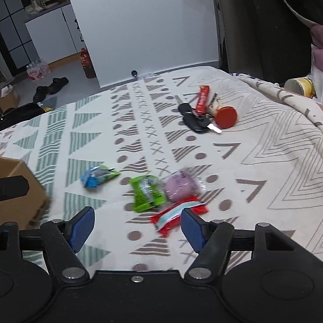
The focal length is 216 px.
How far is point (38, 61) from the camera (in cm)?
225.0
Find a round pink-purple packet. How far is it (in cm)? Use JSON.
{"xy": [182, 185], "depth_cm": 27.7}
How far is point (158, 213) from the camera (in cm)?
28.0
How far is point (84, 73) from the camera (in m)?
1.97
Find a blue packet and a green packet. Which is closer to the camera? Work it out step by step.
Blue packet: at (98, 175), depth ≈ 32.4 cm
Green packet: at (147, 193), depth ≈ 27.9 cm
Compare the depths: 27.9 < 32.4
Closer: green packet
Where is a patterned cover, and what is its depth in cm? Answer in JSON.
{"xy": [261, 154], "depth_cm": 28.9}
